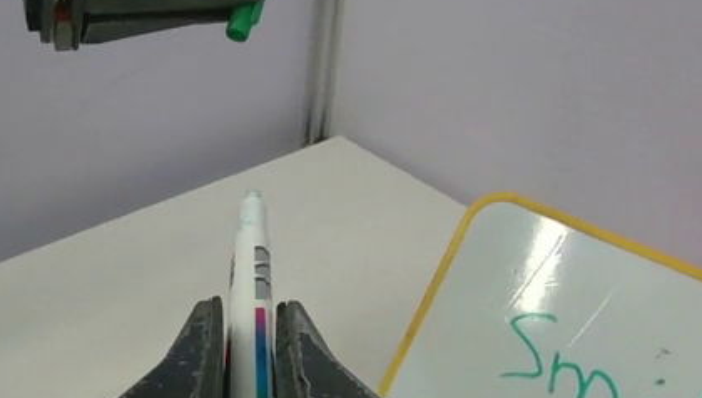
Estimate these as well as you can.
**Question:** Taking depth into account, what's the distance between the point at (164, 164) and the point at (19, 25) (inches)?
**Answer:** 10.5 inches

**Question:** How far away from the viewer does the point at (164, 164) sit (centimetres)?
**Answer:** 89.4 centimetres

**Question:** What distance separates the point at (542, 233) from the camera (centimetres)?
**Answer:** 45.7 centimetres

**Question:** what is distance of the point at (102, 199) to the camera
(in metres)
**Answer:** 0.846 metres

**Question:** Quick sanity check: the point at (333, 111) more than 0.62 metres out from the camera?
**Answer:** Yes

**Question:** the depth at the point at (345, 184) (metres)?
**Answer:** 0.932 metres

